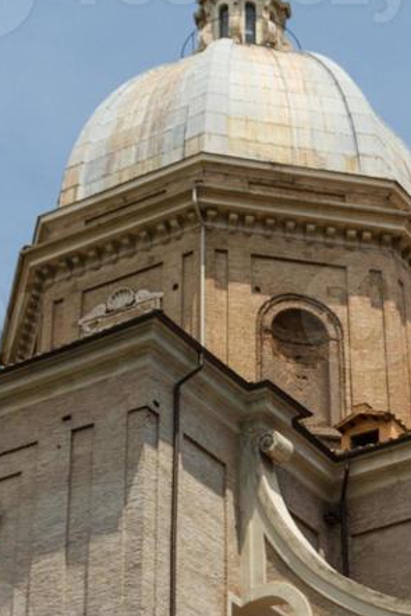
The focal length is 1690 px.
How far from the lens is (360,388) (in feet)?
94.4

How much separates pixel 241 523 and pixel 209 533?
82 centimetres

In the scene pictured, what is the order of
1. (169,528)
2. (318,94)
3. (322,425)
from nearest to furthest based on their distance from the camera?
(169,528) → (322,425) → (318,94)

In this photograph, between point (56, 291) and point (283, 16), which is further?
point (283, 16)

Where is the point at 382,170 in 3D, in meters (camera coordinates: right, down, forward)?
(3.36, -2.61, 32.01)

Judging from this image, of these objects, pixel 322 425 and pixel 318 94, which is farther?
pixel 318 94

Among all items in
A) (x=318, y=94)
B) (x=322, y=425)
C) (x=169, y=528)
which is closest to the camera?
(x=169, y=528)

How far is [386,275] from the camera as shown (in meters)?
30.1

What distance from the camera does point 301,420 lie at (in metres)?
27.2

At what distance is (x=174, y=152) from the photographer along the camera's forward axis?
105ft

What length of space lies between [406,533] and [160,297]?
294 inches

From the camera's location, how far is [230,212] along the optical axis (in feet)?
98.2

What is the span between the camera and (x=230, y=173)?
100ft

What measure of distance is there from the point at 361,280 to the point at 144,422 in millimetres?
9404

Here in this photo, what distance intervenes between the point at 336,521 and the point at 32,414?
4.90 m

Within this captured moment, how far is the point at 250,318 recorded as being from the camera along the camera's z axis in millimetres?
29022

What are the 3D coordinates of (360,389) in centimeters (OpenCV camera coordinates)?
(265, 139, 2877)

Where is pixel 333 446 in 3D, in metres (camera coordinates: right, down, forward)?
(2.14, 2.32, 28.09)

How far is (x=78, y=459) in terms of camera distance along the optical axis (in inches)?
861

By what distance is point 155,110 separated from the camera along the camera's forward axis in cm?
3342

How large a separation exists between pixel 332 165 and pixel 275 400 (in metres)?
9.45

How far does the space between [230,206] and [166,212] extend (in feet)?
3.93

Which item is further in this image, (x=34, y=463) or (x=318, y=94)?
(x=318, y=94)
